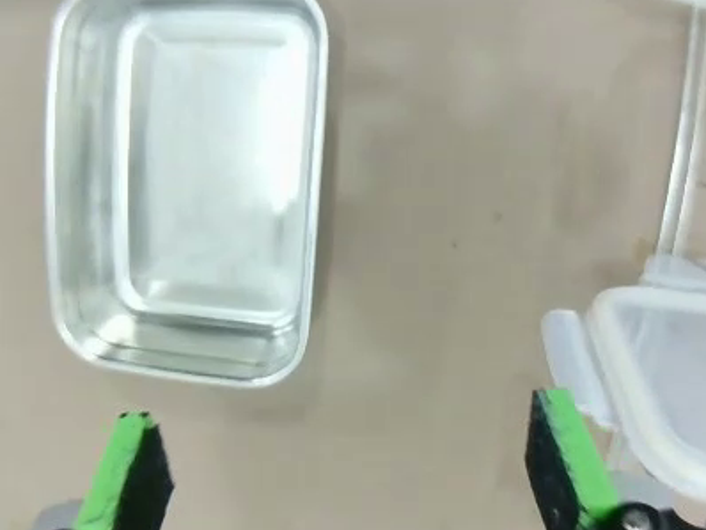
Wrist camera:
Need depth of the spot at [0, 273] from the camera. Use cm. Roughly 35.9 centimeters
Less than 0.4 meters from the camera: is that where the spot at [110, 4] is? Yes
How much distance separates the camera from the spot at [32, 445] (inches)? Roughly 15.4 inches
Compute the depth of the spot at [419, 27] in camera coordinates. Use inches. Roughly 11.9 inches
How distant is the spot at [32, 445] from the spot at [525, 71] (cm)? Roughly 38.6 centimeters
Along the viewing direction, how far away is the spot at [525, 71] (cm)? Roughly 30.2 centimeters
